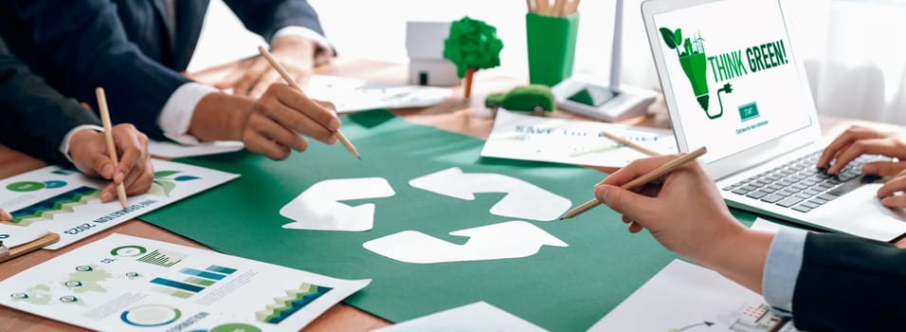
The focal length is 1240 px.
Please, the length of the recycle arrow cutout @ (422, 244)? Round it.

~0.3 m.

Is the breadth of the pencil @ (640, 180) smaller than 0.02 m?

Yes.

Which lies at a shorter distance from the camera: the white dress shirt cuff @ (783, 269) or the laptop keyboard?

The white dress shirt cuff.

